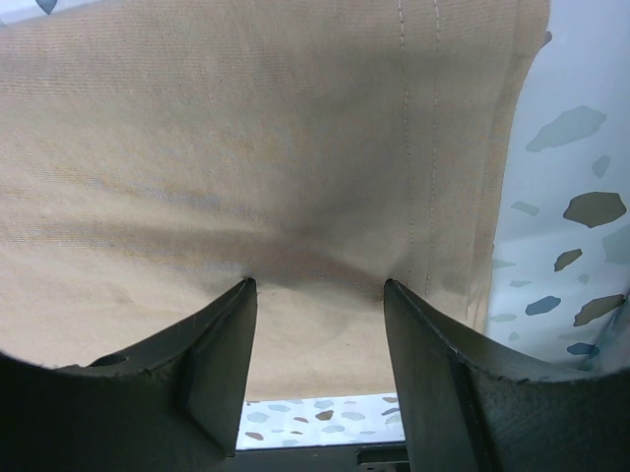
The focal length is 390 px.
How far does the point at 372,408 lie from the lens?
0.26 meters

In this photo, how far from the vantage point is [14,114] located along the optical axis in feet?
0.35

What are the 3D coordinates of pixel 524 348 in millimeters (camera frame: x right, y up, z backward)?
(106, -56, -202)

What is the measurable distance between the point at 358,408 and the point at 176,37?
24.6cm

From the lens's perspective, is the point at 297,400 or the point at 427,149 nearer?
the point at 427,149

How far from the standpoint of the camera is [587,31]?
94 mm

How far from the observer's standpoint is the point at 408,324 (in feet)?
0.36

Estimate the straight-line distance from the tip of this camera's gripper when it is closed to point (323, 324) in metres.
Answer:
0.04

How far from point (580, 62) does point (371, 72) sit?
0.06m

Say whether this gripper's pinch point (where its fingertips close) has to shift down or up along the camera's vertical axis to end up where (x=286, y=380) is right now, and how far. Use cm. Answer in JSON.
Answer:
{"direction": "down", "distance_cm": 6.2}

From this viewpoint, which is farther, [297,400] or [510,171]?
[297,400]

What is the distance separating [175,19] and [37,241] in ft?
0.34

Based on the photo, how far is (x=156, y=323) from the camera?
0.18 metres

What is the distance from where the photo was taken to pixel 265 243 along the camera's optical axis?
0.14 meters

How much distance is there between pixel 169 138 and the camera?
0.11 metres

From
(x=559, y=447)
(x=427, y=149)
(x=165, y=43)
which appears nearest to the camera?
(x=559, y=447)

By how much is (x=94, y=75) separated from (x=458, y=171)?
4.04 inches

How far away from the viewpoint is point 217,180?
0.12 metres

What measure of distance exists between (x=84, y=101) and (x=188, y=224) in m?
0.05

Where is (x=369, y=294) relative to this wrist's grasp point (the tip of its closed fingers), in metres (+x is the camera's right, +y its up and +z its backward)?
(0.021, -0.004, -0.010)

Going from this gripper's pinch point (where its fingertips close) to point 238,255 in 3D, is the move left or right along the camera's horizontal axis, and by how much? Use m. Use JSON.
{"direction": "left", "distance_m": 0.030}

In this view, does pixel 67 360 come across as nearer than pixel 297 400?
Yes

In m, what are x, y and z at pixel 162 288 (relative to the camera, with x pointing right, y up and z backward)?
(-0.066, -0.019, -0.158)

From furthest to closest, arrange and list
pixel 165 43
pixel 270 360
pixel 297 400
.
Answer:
1. pixel 297 400
2. pixel 270 360
3. pixel 165 43

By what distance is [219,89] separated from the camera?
0.10 meters

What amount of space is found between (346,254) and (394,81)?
0.216 ft

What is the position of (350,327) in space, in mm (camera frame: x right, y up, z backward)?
(13, -40, -183)
